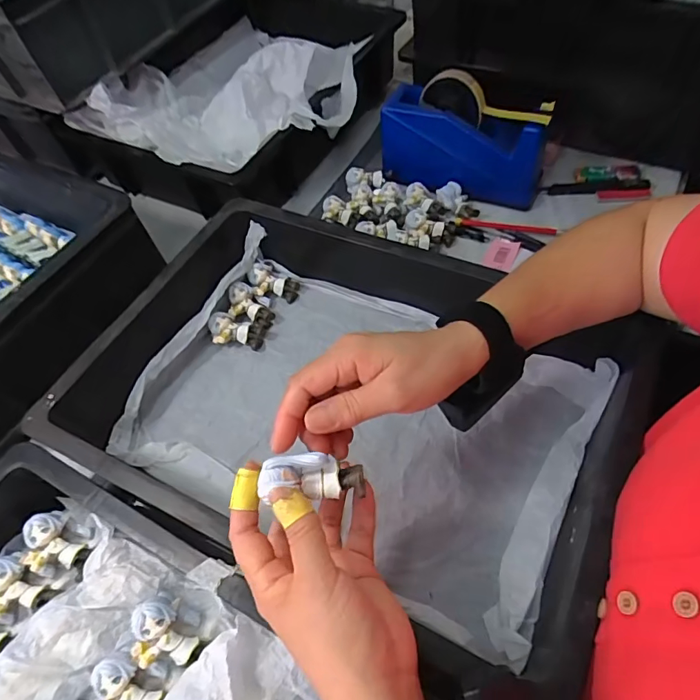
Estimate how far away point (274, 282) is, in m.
0.52
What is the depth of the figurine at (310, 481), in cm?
27.0
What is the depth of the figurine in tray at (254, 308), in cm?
51.5
